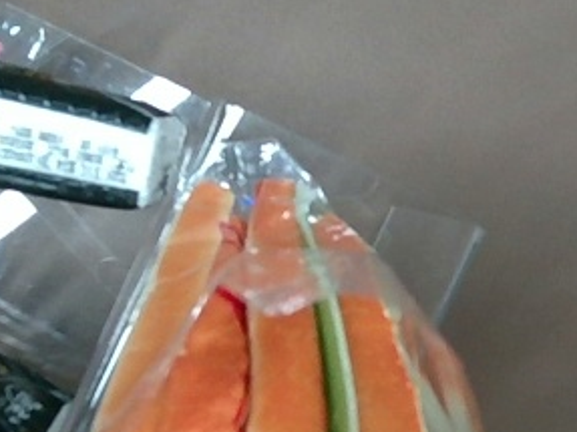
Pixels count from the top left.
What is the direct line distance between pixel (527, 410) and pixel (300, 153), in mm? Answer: roughly 162mm
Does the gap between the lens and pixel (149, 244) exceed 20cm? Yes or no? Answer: Yes.
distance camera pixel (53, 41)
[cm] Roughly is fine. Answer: I'd estimate 35cm.
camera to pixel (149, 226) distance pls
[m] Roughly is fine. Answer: 0.35m from the camera.
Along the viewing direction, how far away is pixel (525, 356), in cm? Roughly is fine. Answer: It's about 35cm away.
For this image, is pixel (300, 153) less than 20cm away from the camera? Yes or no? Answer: No.
